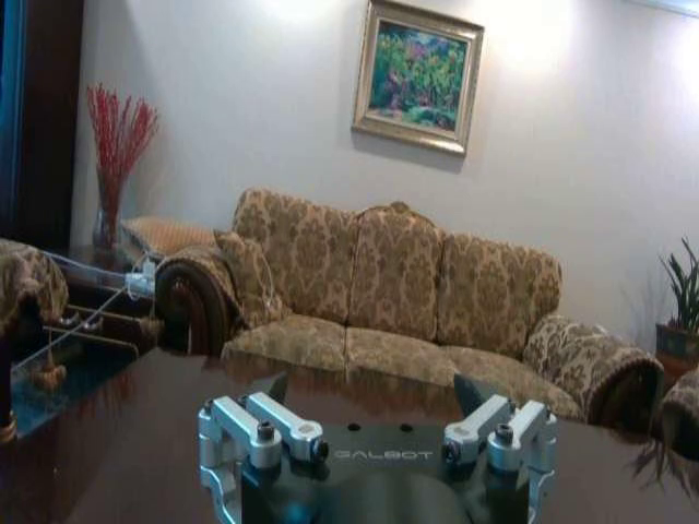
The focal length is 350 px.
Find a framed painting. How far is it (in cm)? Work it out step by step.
Position in the image: (421, 55)
Opposite edges: (361, 67), (475, 85)
Size in pixels = sqrt((475 - 361)**2 + (85 - 67)**2) = 115 px
True size ~ 75.9 cm
Distance = focal length * true size / size in pixels = 350 * 75.9 / 115 = 231.0 cm
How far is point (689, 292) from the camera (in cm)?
224.6
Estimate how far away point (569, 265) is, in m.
2.435
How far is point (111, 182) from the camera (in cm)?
213.9
